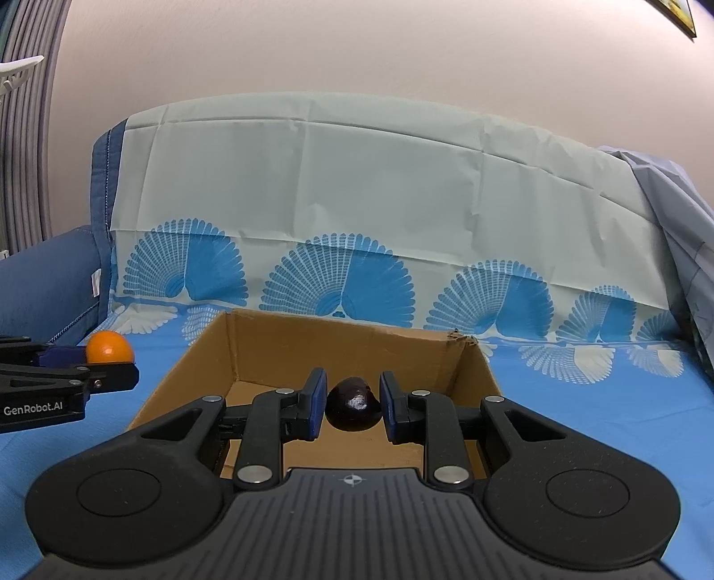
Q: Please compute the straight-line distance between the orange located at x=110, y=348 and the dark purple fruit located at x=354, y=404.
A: Roughly 17.4 cm.
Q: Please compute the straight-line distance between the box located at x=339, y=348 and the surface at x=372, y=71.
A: Roughly 61.7 cm.
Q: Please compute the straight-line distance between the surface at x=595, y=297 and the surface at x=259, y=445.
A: Roughly 76.5 cm.
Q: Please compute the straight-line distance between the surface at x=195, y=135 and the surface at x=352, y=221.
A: Roughly 34.6 cm.
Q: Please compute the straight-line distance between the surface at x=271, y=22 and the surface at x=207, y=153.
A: Roughly 39.0 cm.
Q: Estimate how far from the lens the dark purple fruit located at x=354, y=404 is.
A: Roughly 12.5 cm.
